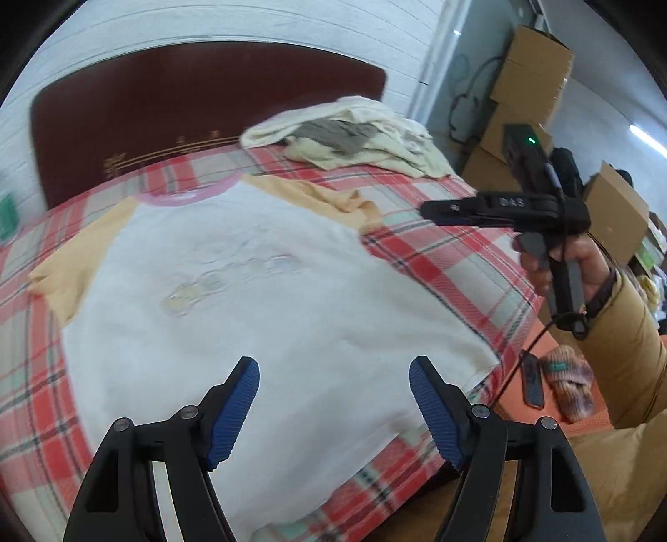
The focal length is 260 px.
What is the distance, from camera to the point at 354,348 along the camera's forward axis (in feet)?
0.669

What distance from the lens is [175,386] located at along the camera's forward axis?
150 millimetres

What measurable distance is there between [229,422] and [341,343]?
0.135m

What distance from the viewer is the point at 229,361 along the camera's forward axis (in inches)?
6.86

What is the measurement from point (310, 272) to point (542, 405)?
1.873 ft

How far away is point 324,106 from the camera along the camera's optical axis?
45.3cm

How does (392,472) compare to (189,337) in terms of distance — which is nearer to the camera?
(392,472)

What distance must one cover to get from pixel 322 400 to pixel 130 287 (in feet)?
0.660

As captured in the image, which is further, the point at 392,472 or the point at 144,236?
the point at 144,236

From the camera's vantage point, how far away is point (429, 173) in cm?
53.6

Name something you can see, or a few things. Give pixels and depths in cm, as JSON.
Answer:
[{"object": "white T-shirt", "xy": [258, 317], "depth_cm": 20.3}, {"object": "plaid bed", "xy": [458, 258], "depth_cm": 34.1}]

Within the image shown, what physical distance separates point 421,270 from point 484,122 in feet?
4.027

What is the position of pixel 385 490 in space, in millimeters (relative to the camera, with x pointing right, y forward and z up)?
(35, 138, -138)

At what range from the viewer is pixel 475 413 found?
69mm

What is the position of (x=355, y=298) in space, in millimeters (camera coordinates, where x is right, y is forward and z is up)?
(19, 240, -6)

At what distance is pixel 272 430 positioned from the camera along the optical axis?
0.151 meters

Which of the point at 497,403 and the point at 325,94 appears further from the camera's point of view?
the point at 325,94

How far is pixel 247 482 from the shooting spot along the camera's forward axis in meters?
0.123
